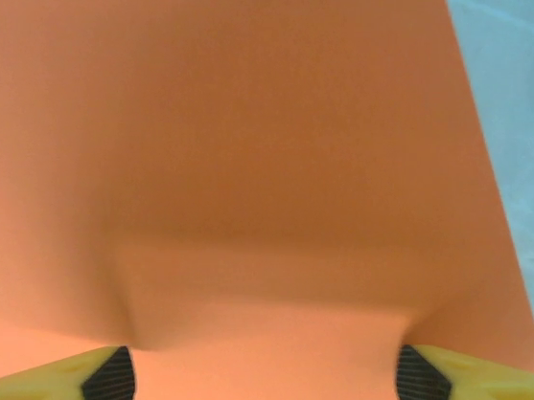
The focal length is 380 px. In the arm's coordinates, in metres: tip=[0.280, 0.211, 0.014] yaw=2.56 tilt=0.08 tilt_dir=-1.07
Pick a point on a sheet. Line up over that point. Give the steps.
Sheet: at (243, 118)
Spot straight below the gripper: (266, 350)
Gap right in the picture ≈ -0.003 m
Gap up in the picture ≈ 0.059 m
Picture right, in the arm's axes = (cos(yaw), sin(yaw)) = (cos(2.56), sin(2.56)) = (-0.836, 0.549)
Picture up, in the arm's axes = (-sin(yaw), cos(yaw)) = (-0.549, -0.836)
Move = gap right × picture right + gap up × picture up = -0.003 × (-0.836, 0.549) + 0.059 × (-0.549, -0.836) = (-0.030, -0.051) m
Target = tip + move = (0.280, 0.211) + (-0.030, -0.051) = (0.250, 0.160) m
Length of the move = √((-0.030)² + (-0.051)²) = 0.059 m
Lined up before the move (within 0.02 m)? 0.059 ≥ 0.02, so no
